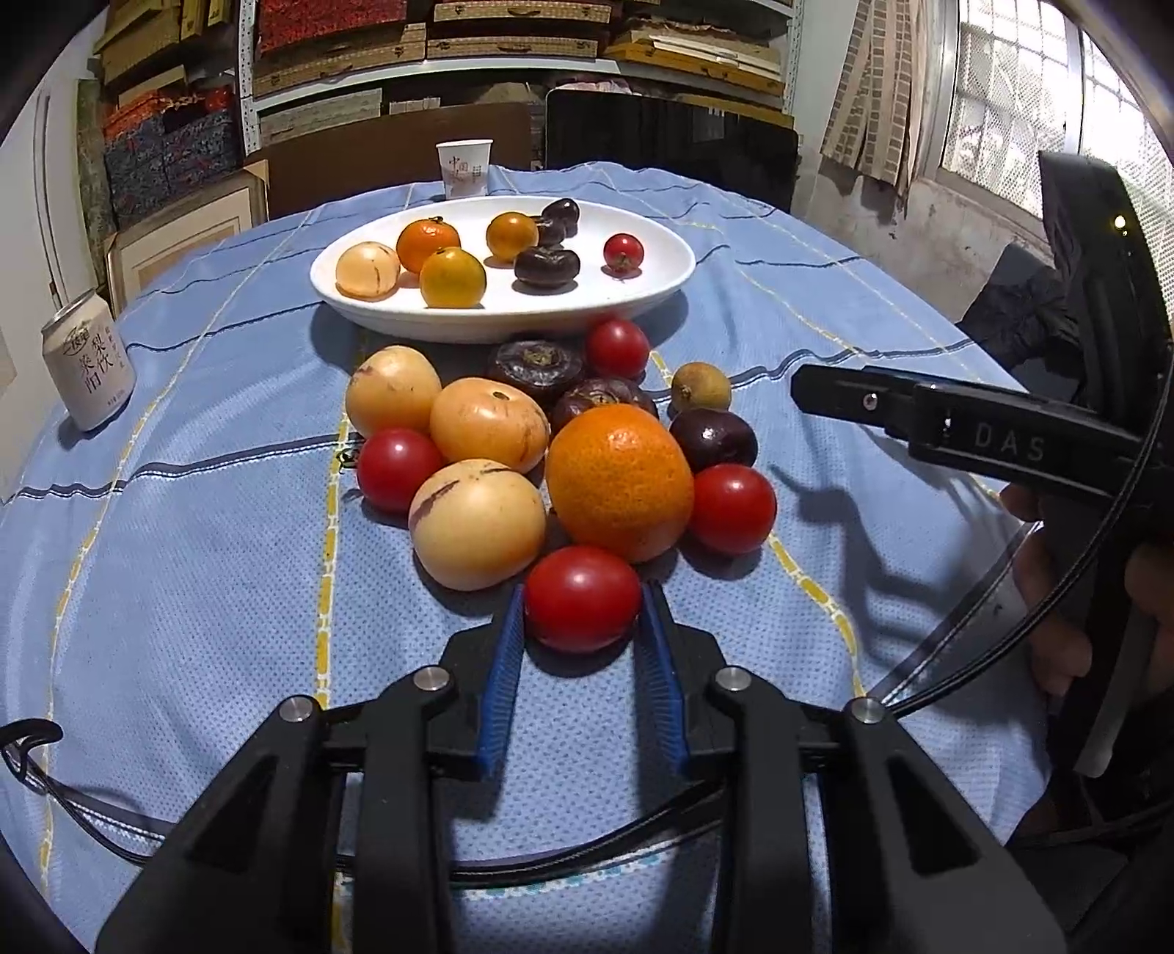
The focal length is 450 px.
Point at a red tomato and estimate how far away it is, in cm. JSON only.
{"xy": [582, 596], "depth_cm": 10.9}
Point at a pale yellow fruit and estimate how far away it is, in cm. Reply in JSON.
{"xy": [478, 529], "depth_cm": 11.8}
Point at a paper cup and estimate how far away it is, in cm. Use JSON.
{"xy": [464, 169], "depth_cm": 45.5}
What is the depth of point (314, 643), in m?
0.116
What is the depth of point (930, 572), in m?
0.140
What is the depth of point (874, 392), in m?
0.121
